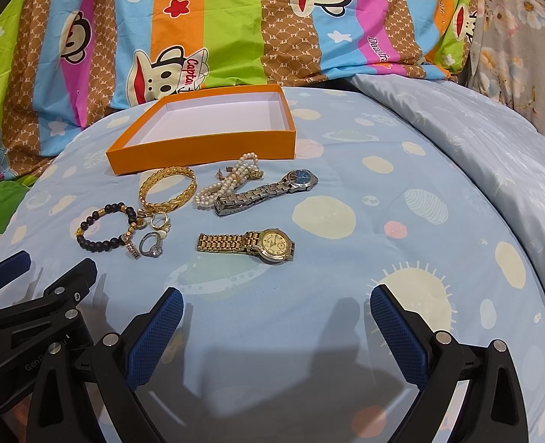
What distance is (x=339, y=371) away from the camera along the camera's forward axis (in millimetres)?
101

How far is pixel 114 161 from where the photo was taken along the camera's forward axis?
214mm

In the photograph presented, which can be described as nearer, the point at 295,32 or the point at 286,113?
the point at 286,113

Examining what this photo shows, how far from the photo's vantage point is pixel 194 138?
20.8 centimetres

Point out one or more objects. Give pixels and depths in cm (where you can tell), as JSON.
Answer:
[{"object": "bright striped cartoon quilt", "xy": [237, 28], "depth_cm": 42.4}, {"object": "dark bead bracelet", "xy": [104, 228]}, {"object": "pale blue duvet", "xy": [482, 152]}, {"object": "orange box", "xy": [200, 150], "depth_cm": 21.9}, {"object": "gold bangle", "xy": [168, 190]}, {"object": "gold watch", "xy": [249, 244], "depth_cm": 14.9}]

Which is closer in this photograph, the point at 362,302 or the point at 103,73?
the point at 362,302

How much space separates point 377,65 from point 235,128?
477mm

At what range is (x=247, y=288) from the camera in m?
0.137

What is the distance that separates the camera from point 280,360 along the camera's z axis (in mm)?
108

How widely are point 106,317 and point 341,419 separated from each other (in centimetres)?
15.5

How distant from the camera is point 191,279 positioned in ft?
0.464

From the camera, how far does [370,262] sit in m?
0.147

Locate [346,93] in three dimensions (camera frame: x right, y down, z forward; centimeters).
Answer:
(16.1, -28.2, 44.0)

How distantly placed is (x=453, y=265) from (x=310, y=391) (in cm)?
14.0

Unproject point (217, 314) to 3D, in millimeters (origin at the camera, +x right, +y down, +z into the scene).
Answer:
(-32, 54, 126)

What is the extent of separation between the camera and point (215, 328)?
0.120 metres

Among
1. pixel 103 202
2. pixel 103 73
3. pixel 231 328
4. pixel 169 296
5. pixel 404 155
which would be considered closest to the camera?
pixel 169 296

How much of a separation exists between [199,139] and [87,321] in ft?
0.610
